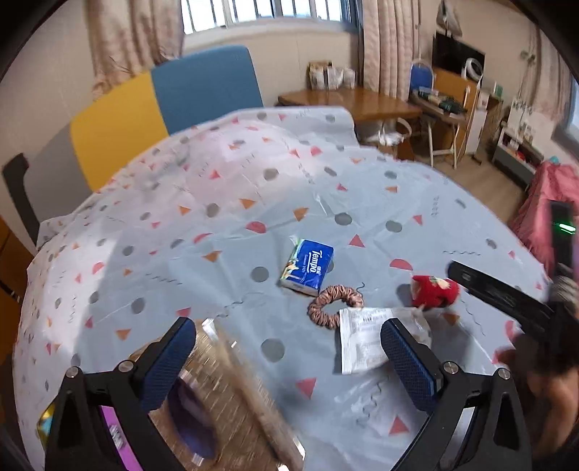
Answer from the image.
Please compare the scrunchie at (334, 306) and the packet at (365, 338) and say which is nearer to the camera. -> packet
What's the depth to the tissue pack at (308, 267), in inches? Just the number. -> 11.9
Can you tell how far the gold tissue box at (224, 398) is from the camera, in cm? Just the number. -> 14.4
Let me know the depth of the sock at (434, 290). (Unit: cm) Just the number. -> 24.3
